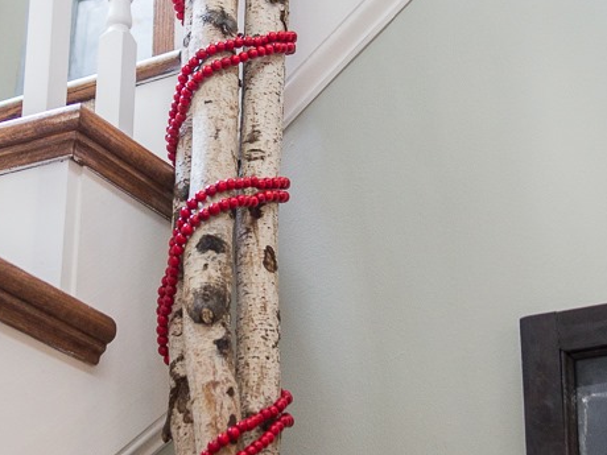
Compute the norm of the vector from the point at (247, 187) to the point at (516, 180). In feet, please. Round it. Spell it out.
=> One foot.
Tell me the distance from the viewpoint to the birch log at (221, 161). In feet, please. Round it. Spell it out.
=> Six feet.
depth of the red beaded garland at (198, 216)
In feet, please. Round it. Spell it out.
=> Six feet.
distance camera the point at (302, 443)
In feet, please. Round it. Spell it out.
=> Seven feet.
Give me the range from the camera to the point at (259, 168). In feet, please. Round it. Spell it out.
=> Six feet.
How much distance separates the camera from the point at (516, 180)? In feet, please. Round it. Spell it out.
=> Seven feet.
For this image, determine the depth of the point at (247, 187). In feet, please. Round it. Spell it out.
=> Six feet.
